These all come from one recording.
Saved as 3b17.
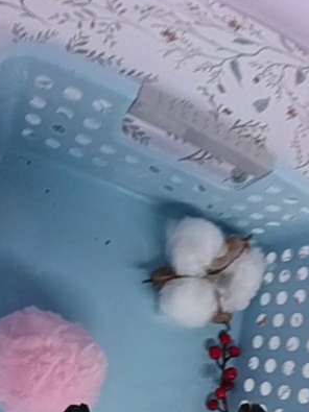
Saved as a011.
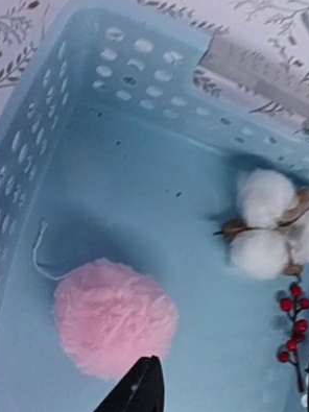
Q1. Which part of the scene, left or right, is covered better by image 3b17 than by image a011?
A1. right

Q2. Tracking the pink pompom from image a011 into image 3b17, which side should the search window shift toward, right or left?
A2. left

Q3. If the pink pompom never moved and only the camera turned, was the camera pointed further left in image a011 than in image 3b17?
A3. yes

